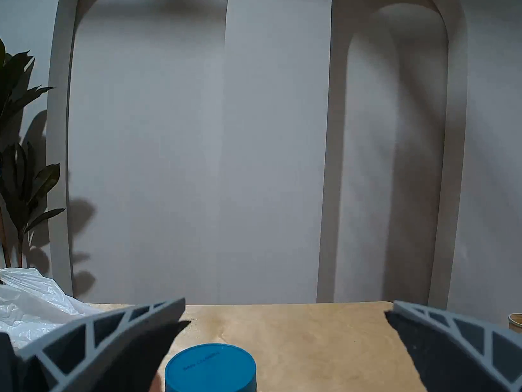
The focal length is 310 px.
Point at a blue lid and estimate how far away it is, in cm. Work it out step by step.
Location: (208, 378)
Edges: (165, 381), (256, 380)
Size in pixels = √((256 − 165)² + (381 − 380)²) = 91 px
Real size ≈ 7.0 cm
Depth = focal length × real size / size in pixels = 310 × 7.0 / 91 = 23.8 cm
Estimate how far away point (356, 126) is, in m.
1.714
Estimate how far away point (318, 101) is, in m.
1.463
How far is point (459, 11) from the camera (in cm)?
157.3
